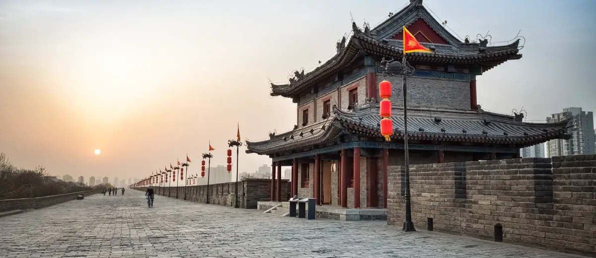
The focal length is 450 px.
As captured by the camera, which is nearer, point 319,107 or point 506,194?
point 506,194

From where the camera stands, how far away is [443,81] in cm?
2270

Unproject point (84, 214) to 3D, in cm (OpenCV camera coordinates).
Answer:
(-1115, 445, 2356)

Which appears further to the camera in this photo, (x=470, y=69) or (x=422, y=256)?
(x=470, y=69)

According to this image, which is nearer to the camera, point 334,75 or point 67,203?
point 334,75

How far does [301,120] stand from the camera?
2992 centimetres

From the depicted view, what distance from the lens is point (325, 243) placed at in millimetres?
10578

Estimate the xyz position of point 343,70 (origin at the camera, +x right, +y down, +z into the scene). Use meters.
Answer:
(2.39, -3.10, 23.73)

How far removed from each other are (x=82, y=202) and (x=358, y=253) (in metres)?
40.0

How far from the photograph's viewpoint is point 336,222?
17.4 m

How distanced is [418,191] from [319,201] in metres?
10.6

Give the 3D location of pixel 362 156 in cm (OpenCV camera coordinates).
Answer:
(295, 126, 2066)

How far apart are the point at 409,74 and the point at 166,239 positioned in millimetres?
8641

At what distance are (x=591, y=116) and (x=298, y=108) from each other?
117ft

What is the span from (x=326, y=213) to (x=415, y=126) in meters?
5.57

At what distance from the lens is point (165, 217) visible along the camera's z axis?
21.0 meters

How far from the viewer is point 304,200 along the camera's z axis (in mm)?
19609

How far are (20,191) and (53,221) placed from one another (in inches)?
890

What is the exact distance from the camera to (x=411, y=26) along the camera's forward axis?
23688 mm

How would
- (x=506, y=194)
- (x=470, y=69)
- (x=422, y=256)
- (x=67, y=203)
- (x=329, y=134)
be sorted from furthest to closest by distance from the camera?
(x=67, y=203)
(x=470, y=69)
(x=329, y=134)
(x=506, y=194)
(x=422, y=256)

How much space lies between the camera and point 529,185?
9.82m

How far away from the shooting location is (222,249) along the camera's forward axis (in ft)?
31.1

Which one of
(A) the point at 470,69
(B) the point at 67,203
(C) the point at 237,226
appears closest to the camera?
(C) the point at 237,226
